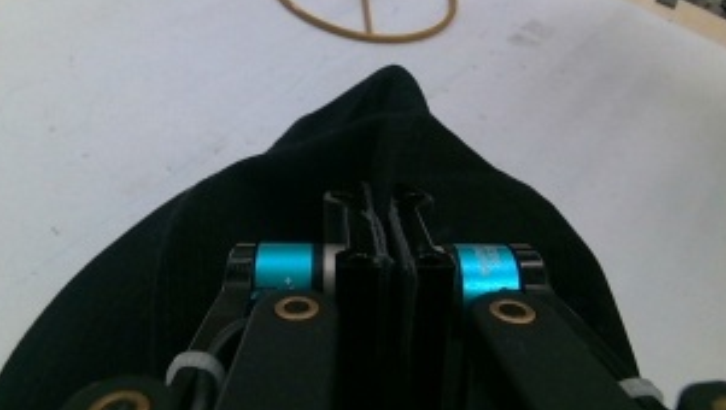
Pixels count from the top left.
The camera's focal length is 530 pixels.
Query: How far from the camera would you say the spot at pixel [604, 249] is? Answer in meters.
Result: Depth: 0.313 m.
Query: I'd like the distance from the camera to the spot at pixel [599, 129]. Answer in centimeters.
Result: It's about 38.4 cm away.
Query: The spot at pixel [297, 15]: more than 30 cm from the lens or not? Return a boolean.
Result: True
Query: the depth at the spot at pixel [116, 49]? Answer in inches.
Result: Close to 13.0 in.
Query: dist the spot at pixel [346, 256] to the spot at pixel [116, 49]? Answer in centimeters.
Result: Close to 31.3 cm.
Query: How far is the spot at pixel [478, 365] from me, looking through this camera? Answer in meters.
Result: It's about 0.070 m away.
